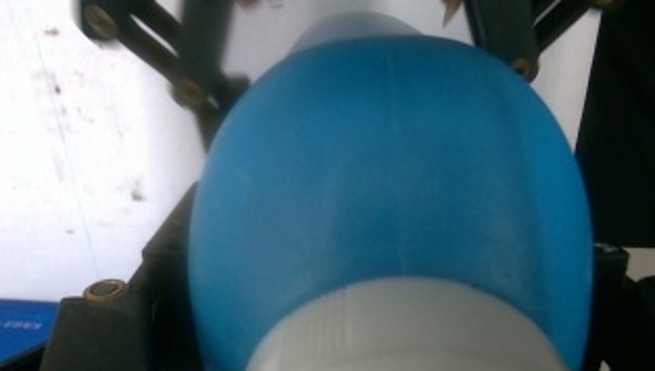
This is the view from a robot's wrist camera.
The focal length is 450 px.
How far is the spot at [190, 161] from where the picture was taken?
27.0 centimetres.
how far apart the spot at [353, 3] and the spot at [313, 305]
20.3 centimetres.
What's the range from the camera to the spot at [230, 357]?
7.1 centimetres.
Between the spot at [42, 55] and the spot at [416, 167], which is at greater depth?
The spot at [42, 55].
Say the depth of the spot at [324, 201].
6.7 centimetres.
